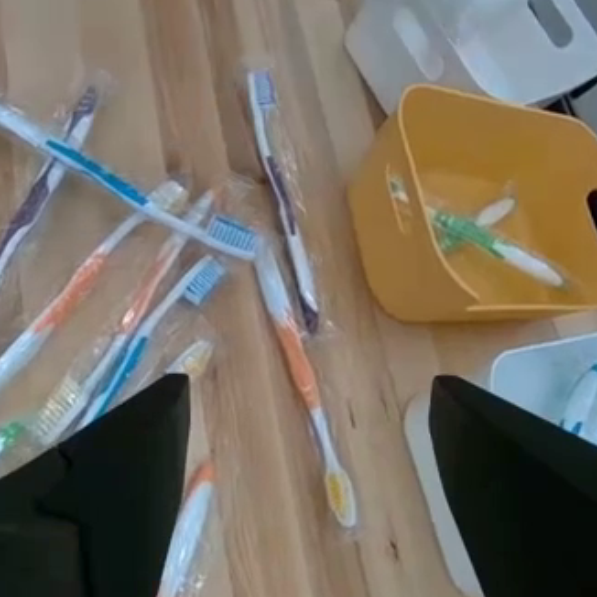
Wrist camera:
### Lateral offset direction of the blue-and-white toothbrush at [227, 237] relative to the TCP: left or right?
The blue-and-white toothbrush at [227, 237]? left.

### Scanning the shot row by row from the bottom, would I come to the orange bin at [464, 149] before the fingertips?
No.

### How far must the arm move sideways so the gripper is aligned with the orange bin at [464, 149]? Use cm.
About 14.3 cm right.

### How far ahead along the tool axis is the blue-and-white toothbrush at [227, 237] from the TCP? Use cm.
22.0 cm in the pointing direction.

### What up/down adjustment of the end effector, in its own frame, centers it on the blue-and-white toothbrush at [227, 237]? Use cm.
It's 2.8 cm down.

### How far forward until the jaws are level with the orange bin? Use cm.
Something like 35.2 cm.

